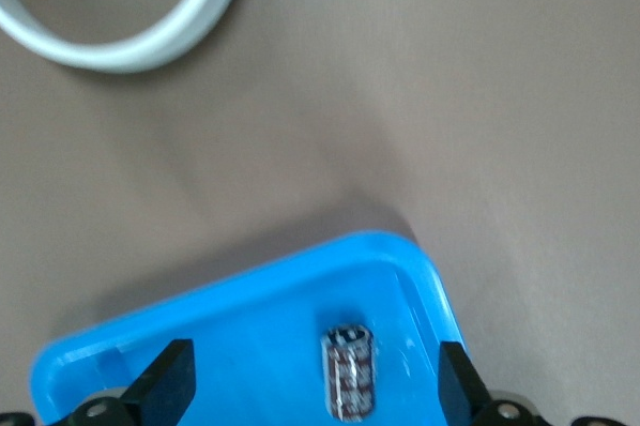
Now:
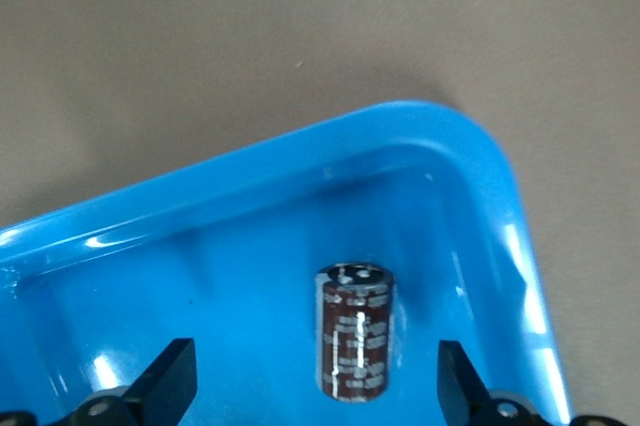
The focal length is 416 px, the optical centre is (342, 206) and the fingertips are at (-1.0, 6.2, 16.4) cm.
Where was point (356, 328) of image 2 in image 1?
[350, 371]
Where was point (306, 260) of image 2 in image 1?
[312, 330]
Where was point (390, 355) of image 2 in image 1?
[375, 388]
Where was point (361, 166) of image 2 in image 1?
[343, 270]
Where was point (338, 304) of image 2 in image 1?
[337, 357]
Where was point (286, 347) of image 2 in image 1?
[302, 387]
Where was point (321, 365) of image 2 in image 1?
[330, 398]
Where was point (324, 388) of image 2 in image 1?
[333, 413]
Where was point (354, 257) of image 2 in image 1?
[345, 325]
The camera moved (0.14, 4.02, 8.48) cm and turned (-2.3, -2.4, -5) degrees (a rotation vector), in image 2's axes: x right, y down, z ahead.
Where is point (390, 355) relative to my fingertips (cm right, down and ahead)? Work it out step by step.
Same point in image 1: (375, 388)
Lens distortion: small
Corrected for the turn = (375, 388) rotated by (2.3, 2.4, 5) degrees = (377, 372)
Disparity in y = 372 − 355 = 17 px
Pixels from centre = 372 − 206 = 166 px
Depth = (focal length × move down − pixels from centre × move ahead) ÷ disparity = (416 × 4.02 − 166 × 8.48) ÷ 17 = (1672.32 − 1407.68) ÷ 17 = 264.64 ÷ 17 = 15.6 cm
Right of the camera = (x − centre x) × depth ÷ focal length = (390 − 342) × 15.6 ÷ 416 = 1.8 cm
Down from the camera = (y − centre y) × depth ÷ focal length = (355 − 206) × 15.6 ÷ 416 = 5.6 cm
From the fingertips = (right, down, depth) − fingertips = (1.8, 5.6, 15.6) − (-1.0, 6.2, 16.4) = (2.8, -0.6, -0.8) cm
Between the fingers? maybe
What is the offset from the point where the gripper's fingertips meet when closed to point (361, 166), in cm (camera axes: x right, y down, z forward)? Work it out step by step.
Same point in image 1: (343, 270)
Lens distortion: small
Corrected for the turn = (343, 270) rotated by (2.3, 2.4, 5) degrees = (356, 254)
Disparity in y = 254 − 166 = 88 px
Pixels from centre = 254 − 206 = 48 px
Depth = (focal length × move down − pixels from centre × move ahead) ÷ disparity = (416 × 4.02 − 48 × 8.48) ÷ 88 = (1672.32 − 407.04) ÷ 88 = 1265.28 ÷ 88 = 14.4 cm
Right of the camera = (x − centre x) × depth ÷ focal length = (361 − 342) × 14.4 ÷ 416 = 0.7 cm
Down from the camera = (y − centre y) × depth ÷ focal length = (166 − 206) × 14.4 ÷ 416 = -1.4 cm
From the fingertips = (right, down, depth) − fingertips = (0.7, -1.4, 14.4) − (-1.0, 6.2, 16.4) = (1.7, -7.6, -2.0) cm
Between the fingers? no
